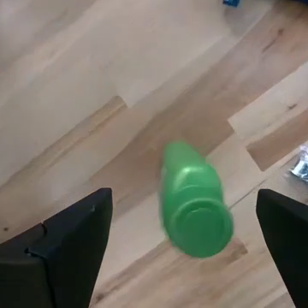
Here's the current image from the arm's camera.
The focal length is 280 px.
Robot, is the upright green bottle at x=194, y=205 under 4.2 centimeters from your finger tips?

yes

